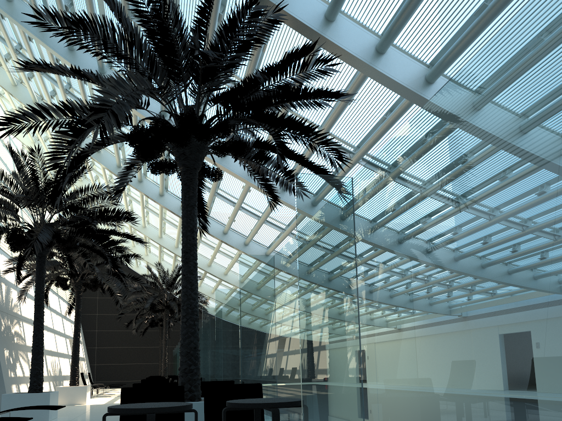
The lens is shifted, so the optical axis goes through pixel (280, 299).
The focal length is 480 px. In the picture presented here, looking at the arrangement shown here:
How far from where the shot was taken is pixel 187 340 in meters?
6.79

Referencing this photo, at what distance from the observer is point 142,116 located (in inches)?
509

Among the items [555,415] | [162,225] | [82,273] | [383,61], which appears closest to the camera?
[555,415]

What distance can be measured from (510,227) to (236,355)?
24.5 ft

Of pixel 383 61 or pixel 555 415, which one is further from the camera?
pixel 383 61

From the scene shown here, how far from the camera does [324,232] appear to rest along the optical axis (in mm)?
3944

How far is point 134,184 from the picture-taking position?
18.6 m

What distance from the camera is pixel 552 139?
200 cm

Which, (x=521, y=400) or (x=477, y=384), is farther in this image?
(x=477, y=384)

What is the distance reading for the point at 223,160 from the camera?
43.5ft

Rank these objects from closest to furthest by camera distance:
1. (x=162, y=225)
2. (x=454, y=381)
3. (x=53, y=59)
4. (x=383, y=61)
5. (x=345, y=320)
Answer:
(x=454, y=381) → (x=345, y=320) → (x=383, y=61) → (x=53, y=59) → (x=162, y=225)

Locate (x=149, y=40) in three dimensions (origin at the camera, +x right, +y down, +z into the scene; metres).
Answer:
(-1.91, -3.74, 6.91)

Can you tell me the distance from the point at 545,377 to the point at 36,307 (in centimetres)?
1200

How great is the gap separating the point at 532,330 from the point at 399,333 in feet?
3.92

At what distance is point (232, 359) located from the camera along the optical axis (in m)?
9.27

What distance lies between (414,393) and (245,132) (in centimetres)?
694

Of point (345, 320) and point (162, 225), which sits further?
point (162, 225)

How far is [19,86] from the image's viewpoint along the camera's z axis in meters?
18.1

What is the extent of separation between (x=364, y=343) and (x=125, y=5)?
31.1 ft

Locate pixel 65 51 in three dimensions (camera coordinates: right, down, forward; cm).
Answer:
(-569, -653, 1261)

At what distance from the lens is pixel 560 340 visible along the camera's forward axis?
1951 millimetres

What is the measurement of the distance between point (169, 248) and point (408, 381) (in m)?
22.8

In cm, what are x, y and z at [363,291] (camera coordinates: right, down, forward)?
(66, -6, 384)
